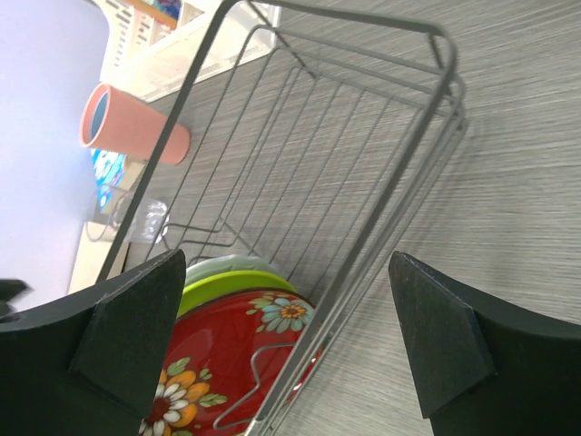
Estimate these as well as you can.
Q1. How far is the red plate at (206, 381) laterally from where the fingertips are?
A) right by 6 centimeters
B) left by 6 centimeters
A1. B

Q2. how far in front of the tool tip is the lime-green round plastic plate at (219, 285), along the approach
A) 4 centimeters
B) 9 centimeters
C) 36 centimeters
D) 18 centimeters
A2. A

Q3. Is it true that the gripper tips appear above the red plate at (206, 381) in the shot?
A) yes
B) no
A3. A

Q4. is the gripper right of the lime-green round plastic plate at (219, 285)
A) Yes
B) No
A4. A

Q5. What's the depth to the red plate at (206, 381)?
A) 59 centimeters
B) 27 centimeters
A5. B

